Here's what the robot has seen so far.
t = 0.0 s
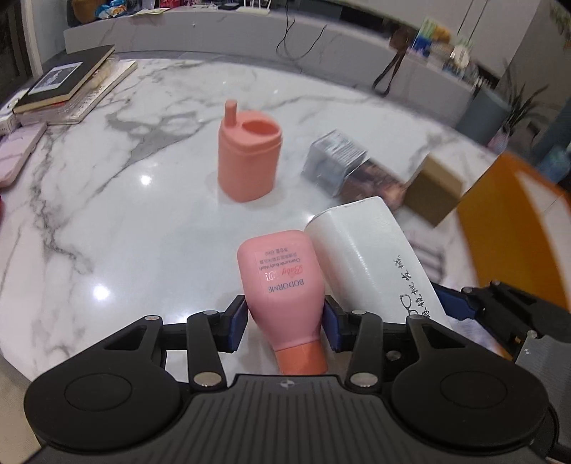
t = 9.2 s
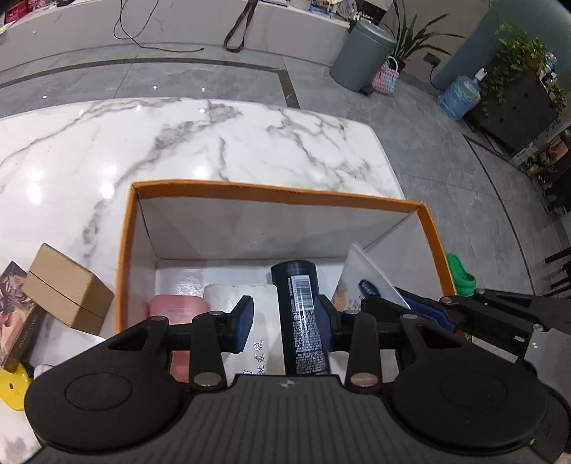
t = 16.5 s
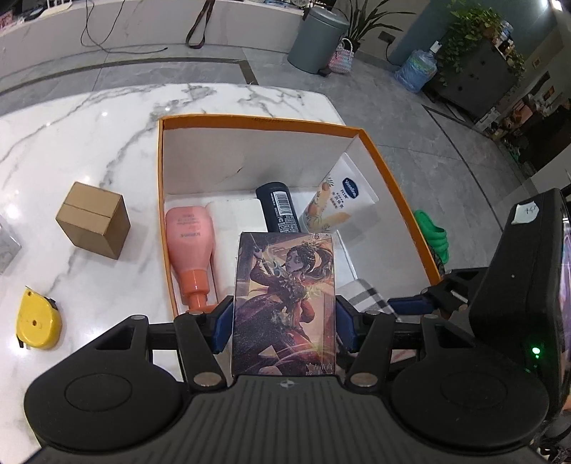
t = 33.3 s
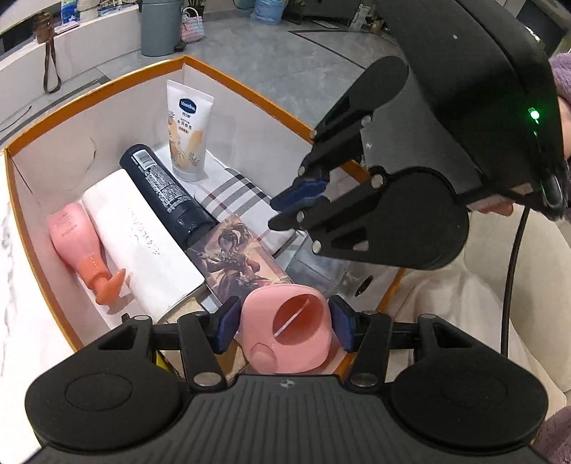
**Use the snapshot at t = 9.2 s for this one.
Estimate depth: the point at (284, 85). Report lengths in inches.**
44.5 inches or so.

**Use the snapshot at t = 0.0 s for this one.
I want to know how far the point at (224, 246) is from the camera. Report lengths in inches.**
It's roughly 8.7 inches from the lens.

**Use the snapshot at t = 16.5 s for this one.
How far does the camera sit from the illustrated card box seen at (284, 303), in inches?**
Maybe 5.1 inches.

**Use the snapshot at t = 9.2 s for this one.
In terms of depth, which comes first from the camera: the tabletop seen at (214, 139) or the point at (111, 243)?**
The point at (111, 243) is nearer.

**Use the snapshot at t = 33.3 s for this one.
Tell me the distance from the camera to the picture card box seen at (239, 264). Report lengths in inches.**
It's about 8.7 inches away.

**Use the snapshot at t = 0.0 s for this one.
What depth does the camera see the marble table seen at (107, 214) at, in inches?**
Around 8.3 inches.

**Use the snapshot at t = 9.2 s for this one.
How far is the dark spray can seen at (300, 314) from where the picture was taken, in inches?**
I'd estimate 7.3 inches.

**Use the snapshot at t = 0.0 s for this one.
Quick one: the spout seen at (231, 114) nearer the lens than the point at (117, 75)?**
Yes

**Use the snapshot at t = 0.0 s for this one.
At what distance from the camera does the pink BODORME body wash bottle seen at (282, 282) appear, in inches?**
Estimated at 4.9 inches.

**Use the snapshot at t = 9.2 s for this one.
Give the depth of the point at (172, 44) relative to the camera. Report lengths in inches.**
41.5 inches from the camera.

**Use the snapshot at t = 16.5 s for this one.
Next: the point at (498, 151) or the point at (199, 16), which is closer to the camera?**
The point at (199, 16) is the nearer one.

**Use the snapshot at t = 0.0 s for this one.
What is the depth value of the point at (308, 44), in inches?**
50.4 inches, roughly.

